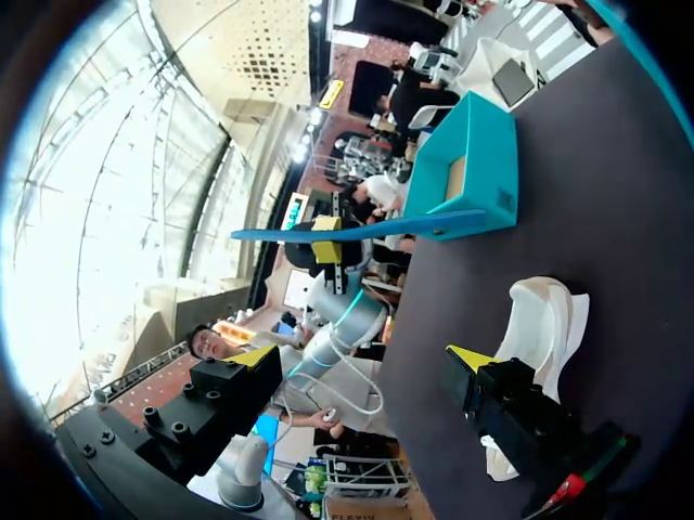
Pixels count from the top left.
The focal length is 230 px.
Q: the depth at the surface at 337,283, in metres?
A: Around 0.29 meters.
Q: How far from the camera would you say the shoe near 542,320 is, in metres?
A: Around 0.20 meters.
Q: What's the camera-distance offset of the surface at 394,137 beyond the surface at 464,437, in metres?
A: Around 4.04 meters.
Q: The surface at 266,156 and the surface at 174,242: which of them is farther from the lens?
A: The surface at 266,156.
